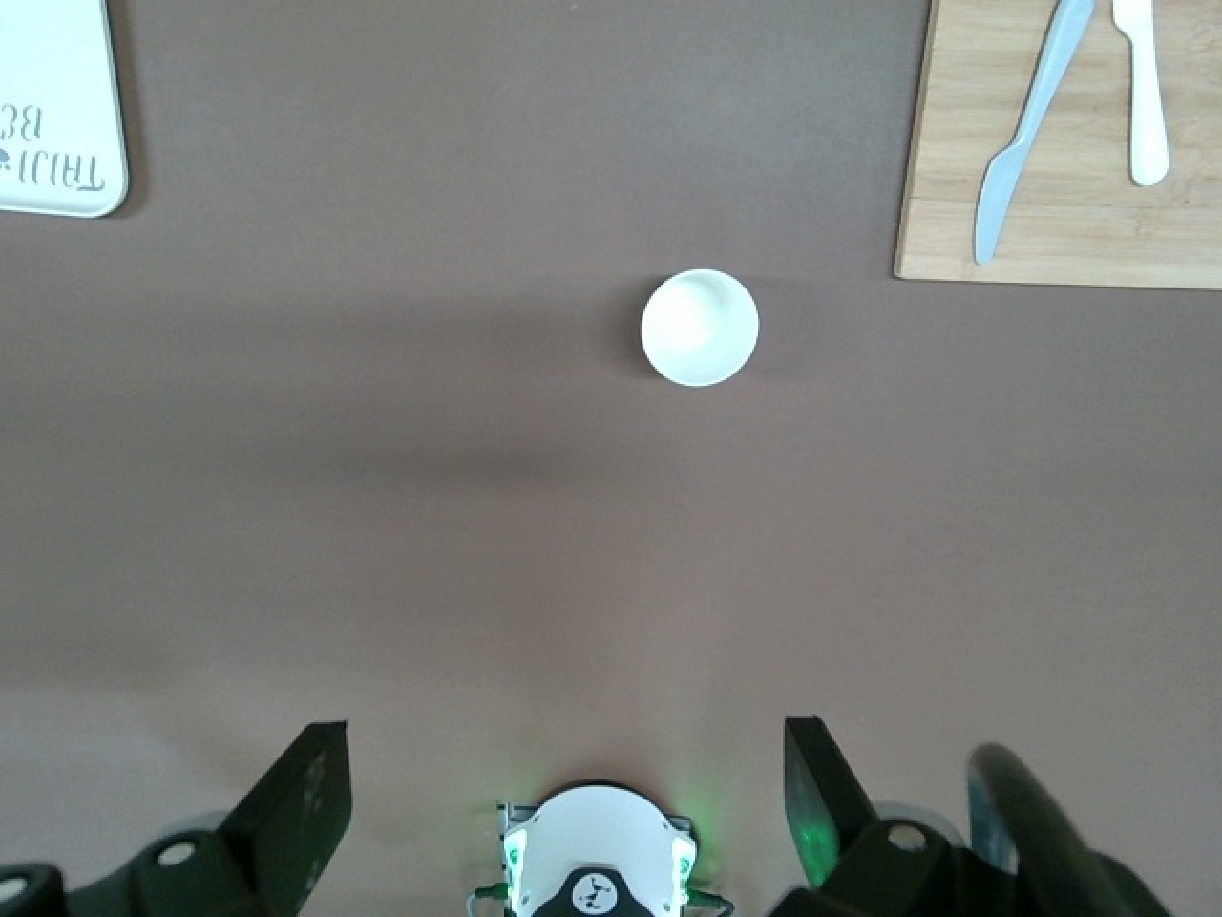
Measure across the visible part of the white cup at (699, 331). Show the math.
Physical span ≈ 7.7 cm
Edges: (699, 270), (699, 384)
Span in the image = 384 - 270 = 114 px
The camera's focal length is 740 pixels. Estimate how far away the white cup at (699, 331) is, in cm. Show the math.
Depth = focal length · physical span / span in the image = 740 · 7.7 / 114 = 50.0 cm
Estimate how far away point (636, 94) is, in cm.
51.1
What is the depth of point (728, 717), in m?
0.68
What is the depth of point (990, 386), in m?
0.57
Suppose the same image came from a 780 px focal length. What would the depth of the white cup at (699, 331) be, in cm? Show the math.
Depth = focal length · physical span / span in the image = 780 · 7.7 / 114 = 52.7 cm
